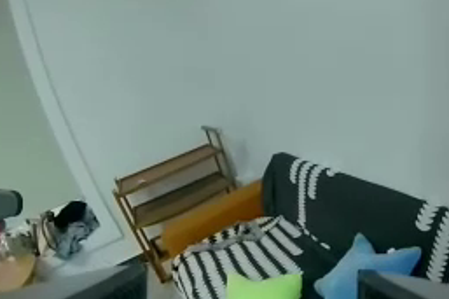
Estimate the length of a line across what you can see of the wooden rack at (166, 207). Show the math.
True size ~ 72.2 cm
Edge pixels: (134, 234), (233, 175)
Apparent size = sqrt((233 - 134)**2 + (234 - 175)**2) = 115 px
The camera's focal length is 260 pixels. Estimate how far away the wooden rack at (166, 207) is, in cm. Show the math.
Distance = focal length * true size / apparent size = 260 * 72.2 / 115 = 163.2 cm
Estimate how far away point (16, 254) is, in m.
1.425
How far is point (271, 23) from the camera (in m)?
0.959
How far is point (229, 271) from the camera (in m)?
1.004
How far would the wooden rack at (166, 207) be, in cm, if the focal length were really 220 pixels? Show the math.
Distance = focal length * true size / apparent size = 220 * 72.2 / 115 = 138.1 cm
